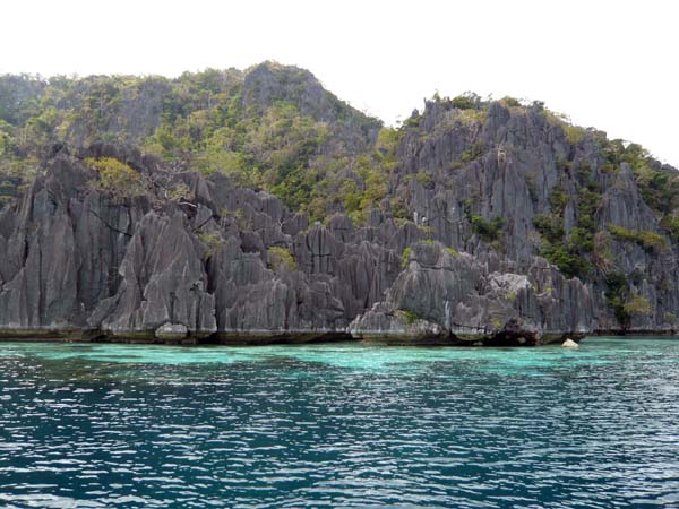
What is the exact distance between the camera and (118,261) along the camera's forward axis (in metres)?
71.9

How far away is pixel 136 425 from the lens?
73.8 feet

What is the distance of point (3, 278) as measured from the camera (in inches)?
2623

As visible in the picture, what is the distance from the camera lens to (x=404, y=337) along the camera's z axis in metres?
65.3

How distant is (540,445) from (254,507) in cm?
1039

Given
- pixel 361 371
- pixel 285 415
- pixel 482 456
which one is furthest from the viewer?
pixel 361 371

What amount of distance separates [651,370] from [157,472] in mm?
38085

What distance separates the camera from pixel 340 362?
47.2 m

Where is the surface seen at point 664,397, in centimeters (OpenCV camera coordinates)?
(1559, 686, 3134)

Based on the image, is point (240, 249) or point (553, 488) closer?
point (553, 488)

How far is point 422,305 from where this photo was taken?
6450 centimetres

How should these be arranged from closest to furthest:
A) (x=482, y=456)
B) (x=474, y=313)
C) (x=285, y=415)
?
(x=482, y=456) < (x=285, y=415) < (x=474, y=313)

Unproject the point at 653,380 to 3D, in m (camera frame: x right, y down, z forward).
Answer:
(18.45, 7.41, 38.44)

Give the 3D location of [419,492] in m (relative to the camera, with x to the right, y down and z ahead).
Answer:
(1.88, 5.63, 15.45)

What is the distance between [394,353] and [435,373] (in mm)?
15740

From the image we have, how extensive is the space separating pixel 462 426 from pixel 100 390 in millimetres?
17033

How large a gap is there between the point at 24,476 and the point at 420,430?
1239 centimetres

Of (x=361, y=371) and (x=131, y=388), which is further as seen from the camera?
(x=361, y=371)

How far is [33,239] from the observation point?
225 ft

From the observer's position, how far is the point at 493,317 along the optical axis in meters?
64.1

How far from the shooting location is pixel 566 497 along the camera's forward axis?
1525 cm

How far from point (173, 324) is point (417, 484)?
48.7m

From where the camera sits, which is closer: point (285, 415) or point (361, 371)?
point (285, 415)
